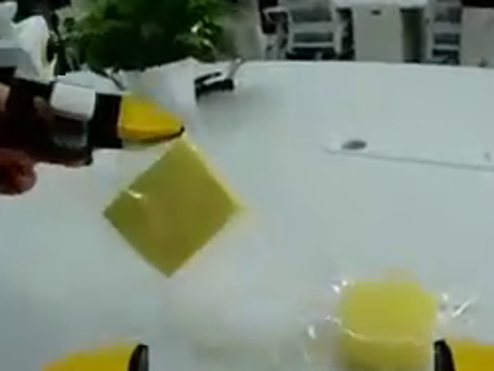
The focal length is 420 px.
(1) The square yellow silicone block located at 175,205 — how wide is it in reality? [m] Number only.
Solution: 0.079
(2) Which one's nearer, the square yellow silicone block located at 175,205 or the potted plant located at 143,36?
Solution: square yellow silicone block
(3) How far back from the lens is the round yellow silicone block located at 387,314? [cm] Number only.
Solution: 29.4
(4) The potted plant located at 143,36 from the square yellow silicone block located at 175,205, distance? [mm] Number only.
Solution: 588
